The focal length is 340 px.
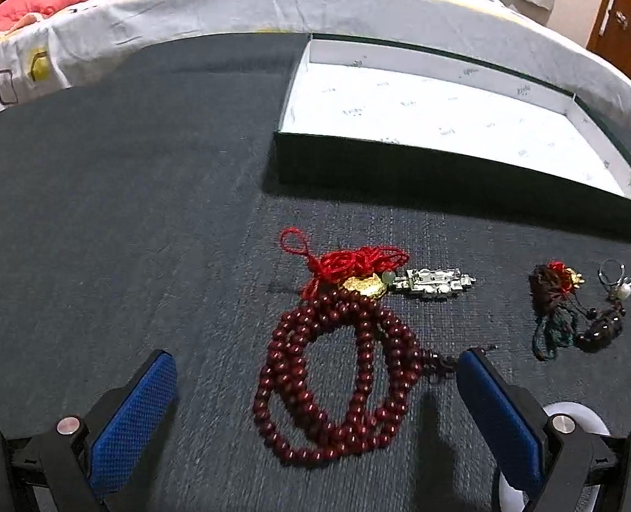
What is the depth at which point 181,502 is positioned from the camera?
0.303 feet

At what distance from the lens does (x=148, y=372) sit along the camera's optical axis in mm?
94

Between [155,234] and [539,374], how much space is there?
0.207 meters

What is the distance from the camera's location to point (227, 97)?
0.264m

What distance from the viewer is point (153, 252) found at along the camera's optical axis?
0.160 m

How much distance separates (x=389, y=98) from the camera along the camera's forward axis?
273 mm

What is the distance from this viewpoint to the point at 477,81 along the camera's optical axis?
1.012ft

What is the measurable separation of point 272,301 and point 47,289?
0.126m

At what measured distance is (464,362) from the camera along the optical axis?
10.5 cm

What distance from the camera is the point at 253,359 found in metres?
0.130

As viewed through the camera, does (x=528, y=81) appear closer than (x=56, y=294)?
No

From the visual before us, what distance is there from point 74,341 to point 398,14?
560 millimetres

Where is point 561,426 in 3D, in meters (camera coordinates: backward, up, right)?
(-0.060, -0.042, 0.061)

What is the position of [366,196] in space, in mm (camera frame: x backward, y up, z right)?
(-192, 35, 30)

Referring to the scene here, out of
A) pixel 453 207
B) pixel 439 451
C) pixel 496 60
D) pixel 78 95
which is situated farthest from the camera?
pixel 496 60

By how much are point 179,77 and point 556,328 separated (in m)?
0.378

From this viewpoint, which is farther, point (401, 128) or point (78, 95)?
point (78, 95)

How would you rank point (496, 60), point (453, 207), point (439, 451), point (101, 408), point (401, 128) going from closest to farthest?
1. point (101, 408)
2. point (439, 451)
3. point (453, 207)
4. point (401, 128)
5. point (496, 60)

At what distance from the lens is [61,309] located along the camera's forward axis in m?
0.135

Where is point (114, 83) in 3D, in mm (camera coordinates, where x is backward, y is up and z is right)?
(-298, 195, -226)

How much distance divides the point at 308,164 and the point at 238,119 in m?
0.096

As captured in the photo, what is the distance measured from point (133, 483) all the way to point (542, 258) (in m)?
0.236

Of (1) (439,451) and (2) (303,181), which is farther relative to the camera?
(2) (303,181)
